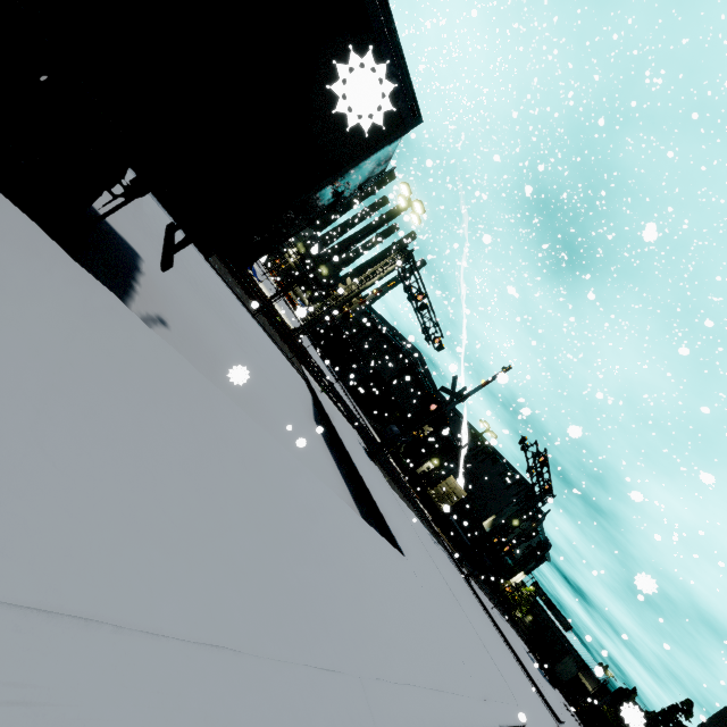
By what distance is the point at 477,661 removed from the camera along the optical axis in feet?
25.1

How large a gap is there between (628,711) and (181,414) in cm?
327

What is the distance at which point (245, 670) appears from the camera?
5.41ft

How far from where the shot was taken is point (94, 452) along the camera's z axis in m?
1.71

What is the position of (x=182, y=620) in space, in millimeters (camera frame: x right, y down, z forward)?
(-773, 1098, 1551)

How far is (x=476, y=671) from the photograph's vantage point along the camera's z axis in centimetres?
685

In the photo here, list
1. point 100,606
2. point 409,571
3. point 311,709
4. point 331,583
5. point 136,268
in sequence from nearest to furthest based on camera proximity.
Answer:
1. point 100,606
2. point 311,709
3. point 331,583
4. point 136,268
5. point 409,571

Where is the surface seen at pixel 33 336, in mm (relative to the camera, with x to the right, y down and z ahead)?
(-1658, -134, 1826)

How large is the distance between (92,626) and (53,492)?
0.53 meters

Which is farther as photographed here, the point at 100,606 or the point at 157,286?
the point at 157,286

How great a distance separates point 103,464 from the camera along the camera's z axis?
1.72 m

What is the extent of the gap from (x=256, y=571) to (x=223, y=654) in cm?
69

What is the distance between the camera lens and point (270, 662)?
1.84 m

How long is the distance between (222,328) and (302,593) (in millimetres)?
6466

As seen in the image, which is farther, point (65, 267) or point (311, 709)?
point (65, 267)

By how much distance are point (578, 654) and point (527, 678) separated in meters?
78.8

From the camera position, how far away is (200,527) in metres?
2.06

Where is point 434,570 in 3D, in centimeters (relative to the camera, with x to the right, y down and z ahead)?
(212, 618, 1084)

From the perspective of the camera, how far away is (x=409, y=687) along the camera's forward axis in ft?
10.8

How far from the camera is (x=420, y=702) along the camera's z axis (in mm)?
3271

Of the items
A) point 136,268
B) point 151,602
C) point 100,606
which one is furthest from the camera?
point 136,268

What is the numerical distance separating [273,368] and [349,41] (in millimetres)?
7341

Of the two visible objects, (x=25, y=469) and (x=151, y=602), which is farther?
(x=151, y=602)
